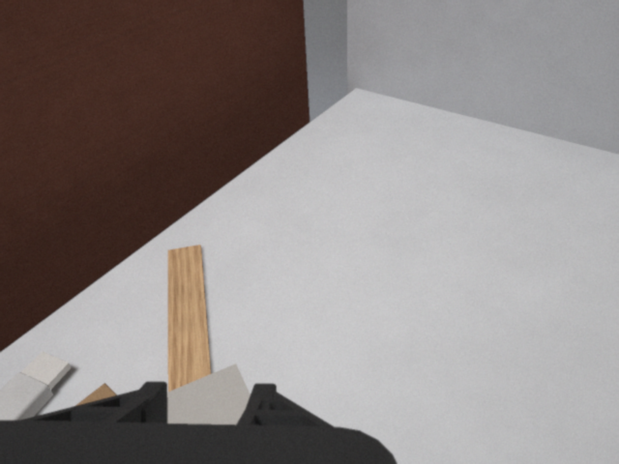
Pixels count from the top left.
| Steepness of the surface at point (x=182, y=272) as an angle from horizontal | 0 degrees |
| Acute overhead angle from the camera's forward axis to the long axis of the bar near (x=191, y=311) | 9 degrees |
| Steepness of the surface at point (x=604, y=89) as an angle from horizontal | 90 degrees |
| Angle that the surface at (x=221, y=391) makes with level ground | 0 degrees |
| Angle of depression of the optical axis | 40 degrees |
